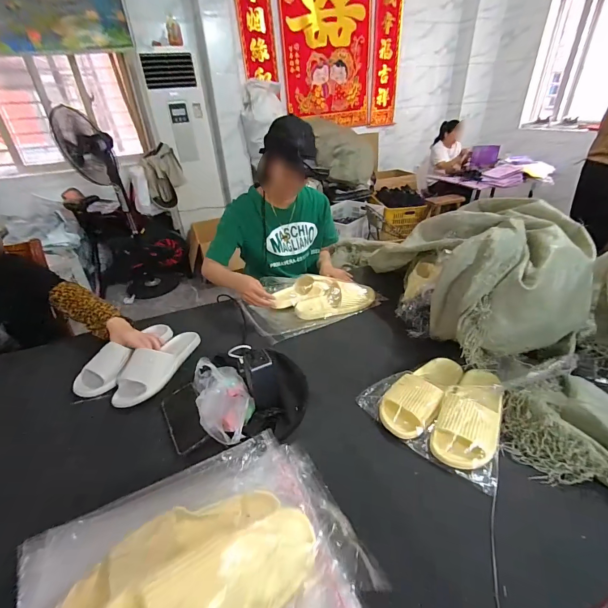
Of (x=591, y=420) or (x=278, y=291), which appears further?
(x=278, y=291)

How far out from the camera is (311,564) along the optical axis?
0.413m

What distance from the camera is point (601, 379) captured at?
670mm

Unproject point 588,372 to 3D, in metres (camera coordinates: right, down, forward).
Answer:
(0.598, 0.144, 0.689)

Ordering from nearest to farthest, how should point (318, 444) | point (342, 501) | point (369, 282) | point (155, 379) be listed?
point (342, 501)
point (318, 444)
point (155, 379)
point (369, 282)

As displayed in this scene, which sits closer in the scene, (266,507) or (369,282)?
(266,507)

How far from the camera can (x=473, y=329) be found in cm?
68.2

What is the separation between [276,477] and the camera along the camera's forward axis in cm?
54.7

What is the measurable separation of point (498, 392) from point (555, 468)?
152 mm

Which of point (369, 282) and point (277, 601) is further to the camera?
point (369, 282)

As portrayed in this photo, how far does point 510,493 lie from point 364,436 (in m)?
0.252

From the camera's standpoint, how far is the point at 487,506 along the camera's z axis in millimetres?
518

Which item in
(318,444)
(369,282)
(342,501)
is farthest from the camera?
(369,282)

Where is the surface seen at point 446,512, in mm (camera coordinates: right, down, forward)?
(230, 338, 530)

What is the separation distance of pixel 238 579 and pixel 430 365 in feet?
1.881

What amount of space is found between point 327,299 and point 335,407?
0.367 metres

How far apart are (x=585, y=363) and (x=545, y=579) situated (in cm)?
42.9

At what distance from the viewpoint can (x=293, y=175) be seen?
3.627 feet

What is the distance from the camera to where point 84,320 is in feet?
3.128

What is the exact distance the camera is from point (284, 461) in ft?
1.861

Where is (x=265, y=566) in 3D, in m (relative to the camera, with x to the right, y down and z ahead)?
(-0.040, 0.277, 0.346)

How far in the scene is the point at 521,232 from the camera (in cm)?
72.1

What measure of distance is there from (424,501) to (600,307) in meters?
0.607
